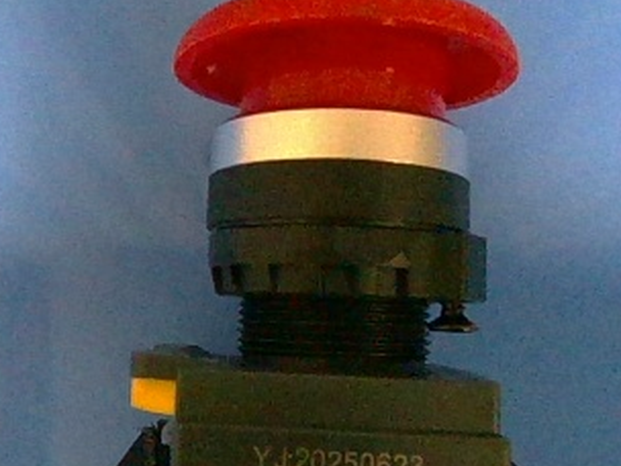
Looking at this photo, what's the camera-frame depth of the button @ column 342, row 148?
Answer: About 7.7 centimeters.
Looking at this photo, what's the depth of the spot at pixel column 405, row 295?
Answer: About 7.7 centimeters.
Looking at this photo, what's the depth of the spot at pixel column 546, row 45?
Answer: About 11.7 centimeters.
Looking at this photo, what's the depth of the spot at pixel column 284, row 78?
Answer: About 8.0 centimeters.
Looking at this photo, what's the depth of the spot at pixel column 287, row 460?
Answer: About 7.3 centimeters.
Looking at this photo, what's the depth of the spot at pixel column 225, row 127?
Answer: About 8.3 centimeters.
